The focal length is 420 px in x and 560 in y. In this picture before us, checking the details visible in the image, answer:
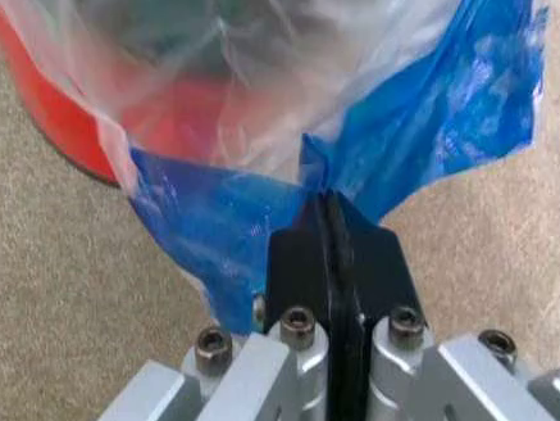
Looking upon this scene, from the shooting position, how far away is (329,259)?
4.50 inches

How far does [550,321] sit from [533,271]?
0.157 feet

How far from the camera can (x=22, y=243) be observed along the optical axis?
0.357m

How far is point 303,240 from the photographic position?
12.0 cm

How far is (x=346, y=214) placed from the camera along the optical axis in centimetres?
12.8

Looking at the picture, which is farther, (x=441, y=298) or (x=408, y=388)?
(x=441, y=298)

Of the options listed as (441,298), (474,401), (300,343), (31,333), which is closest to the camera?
(474,401)

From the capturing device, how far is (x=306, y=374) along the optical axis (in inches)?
3.38

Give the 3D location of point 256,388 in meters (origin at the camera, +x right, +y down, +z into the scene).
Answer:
(-0.004, 0.023, 0.072)

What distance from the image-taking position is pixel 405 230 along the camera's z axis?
0.468m

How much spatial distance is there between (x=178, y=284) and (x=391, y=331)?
0.317 meters

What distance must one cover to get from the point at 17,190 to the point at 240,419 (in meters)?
0.374

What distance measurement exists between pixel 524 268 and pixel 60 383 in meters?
0.509

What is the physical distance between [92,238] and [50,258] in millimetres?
35

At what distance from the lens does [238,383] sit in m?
0.073

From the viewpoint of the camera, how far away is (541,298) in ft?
1.637

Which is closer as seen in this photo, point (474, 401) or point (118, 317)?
point (474, 401)

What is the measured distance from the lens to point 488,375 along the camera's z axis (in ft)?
0.230

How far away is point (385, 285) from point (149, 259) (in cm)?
31.5

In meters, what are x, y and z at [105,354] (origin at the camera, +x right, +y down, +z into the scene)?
(-0.146, 0.091, 0.352)

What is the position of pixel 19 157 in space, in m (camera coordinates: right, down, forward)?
(-0.229, -0.035, 0.372)

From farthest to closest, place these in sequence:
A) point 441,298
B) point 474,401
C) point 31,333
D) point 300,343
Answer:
point 441,298, point 31,333, point 300,343, point 474,401

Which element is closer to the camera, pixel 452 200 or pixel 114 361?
pixel 114 361
